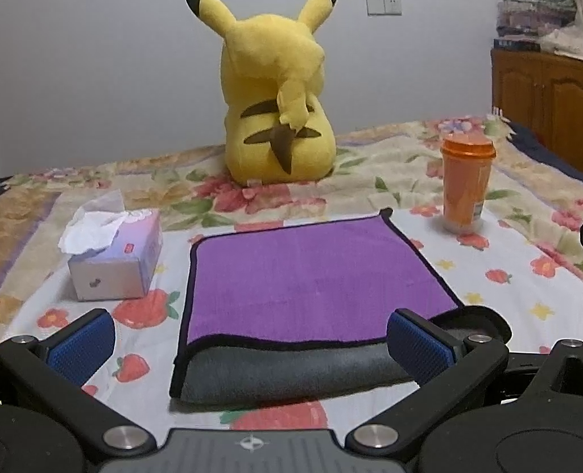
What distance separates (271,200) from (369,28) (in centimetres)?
133.2

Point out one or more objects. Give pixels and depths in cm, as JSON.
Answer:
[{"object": "orange lidded cup", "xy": [466, 185], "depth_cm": 55.4}, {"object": "yellow plush toy", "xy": [278, 105], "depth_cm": 78.9}, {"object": "purple towel", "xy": [306, 276], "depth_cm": 50.2}, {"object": "tissue box", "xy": [116, 253], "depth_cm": 45.6}]

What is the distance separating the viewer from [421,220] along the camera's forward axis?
0.637 m

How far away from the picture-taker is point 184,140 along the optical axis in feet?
5.908

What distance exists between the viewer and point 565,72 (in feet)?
4.429

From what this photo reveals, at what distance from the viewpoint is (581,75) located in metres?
1.264

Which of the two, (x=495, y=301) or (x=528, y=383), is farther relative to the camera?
(x=495, y=301)

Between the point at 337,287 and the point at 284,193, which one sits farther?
the point at 284,193

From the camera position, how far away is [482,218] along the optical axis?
2.086 feet

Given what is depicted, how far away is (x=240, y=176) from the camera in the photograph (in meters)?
0.865

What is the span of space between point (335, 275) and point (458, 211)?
21.9 cm

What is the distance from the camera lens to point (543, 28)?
58.07 inches

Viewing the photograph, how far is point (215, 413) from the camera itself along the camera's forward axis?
0.318 m

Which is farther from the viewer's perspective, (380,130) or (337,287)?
(380,130)

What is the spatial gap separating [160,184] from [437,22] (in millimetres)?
1562

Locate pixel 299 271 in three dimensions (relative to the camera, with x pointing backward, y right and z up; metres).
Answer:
(-0.514, 0.010, -0.042)

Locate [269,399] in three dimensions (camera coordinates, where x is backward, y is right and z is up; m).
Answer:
(-0.324, -0.016, -0.132)

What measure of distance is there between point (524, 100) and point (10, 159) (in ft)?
8.004
